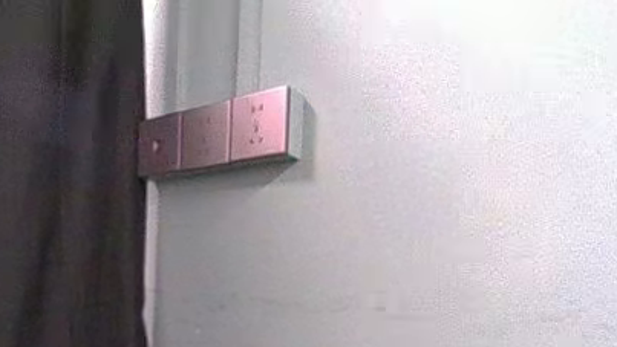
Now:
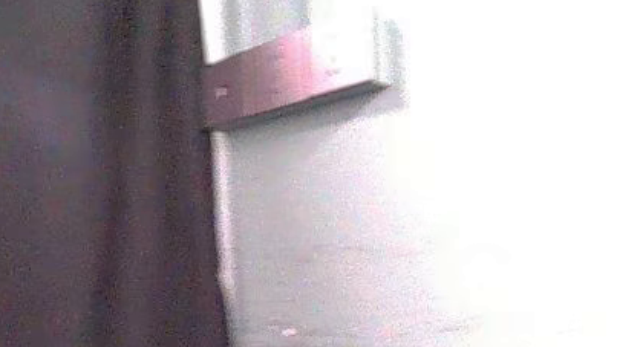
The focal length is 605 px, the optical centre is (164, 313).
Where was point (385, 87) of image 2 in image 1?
[298, 160]
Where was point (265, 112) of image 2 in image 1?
[193, 169]
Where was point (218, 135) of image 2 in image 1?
[149, 184]
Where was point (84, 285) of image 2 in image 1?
[11, 312]
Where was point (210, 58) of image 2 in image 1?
[149, 114]
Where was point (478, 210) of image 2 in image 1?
[369, 276]
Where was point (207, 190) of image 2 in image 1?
[136, 233]
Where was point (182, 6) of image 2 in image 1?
[128, 63]
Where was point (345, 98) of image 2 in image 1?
[263, 165]
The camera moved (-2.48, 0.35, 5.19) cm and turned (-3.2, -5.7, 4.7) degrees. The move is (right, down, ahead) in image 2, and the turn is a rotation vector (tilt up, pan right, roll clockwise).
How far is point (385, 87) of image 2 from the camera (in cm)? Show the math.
Same point in image 1: (298, 160)
Lens distortion: small
Without the rotation = (298, 160) rotated by (3.2, 5.7, -4.7) degrees = (350, 105)
Shift in x = 350 − 385 = -35 px
Pixels from centre = 350 − 164 = 186 px
Depth = (focal length × move right − pixels from centre × move ahead) ÷ shift = (605 × (-2.48) − 186 × 5.19) ÷ (-35) = (-1500.4 − 965.34) ÷ (-35) = -2465.74 ÷ (-35) = 70.4 cm
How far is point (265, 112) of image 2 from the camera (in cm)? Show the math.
Same point in image 1: (193, 169)
Lens distortion: small
Without the rotation = (193, 169) rotated by (3.2, 5.7, -4.7) degrees = (241, 127)
Shift in x = 241 − 265 = -24 px
Pixels from centre = 241 − 164 = 77 px
Depth = (focal length × move right − pixels from centre × move ahead) ÷ shift = (605 × (-2.48) − 77 × 5.19) ÷ (-24) = (-1500.4 − 399.63) ÷ (-24) = -1900.03 ÷ (-24) = 79.2 cm
